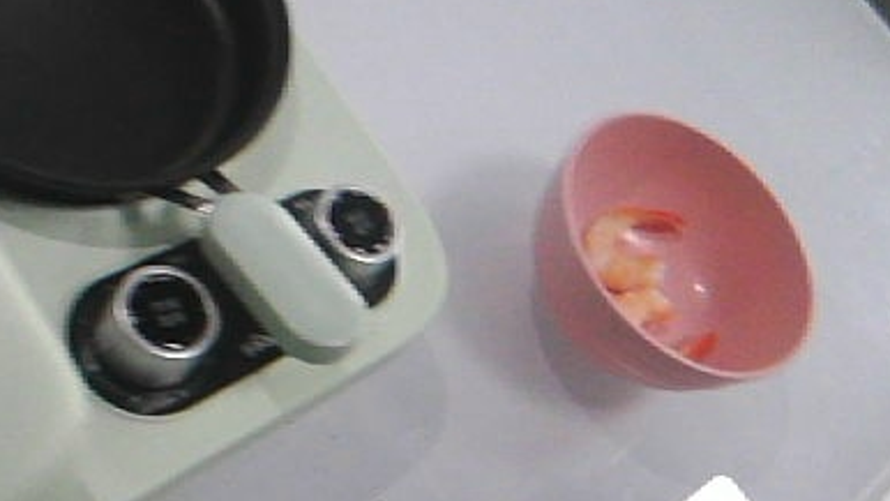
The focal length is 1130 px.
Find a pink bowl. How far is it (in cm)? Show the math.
Position in the image: (741, 287)
Edges: (559, 172), (789, 356)
Size in pixels = √((789 − 559)² + (356 − 172)²) = 295 px
True size ≈ 13.1 cm
Depth = focal length × true size / size in pixels = 1130 × 13.1 / 295 = 50.2 cm
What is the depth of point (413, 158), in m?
0.532
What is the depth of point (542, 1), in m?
0.623
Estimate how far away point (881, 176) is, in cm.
68.0
